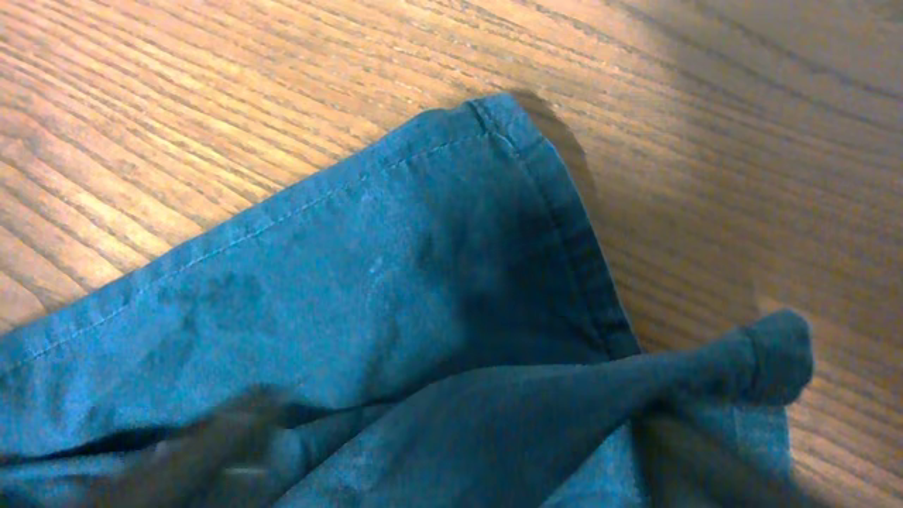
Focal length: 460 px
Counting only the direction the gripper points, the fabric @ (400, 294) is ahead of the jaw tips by 0.070 m.
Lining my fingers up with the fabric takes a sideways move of 0.017 m left.
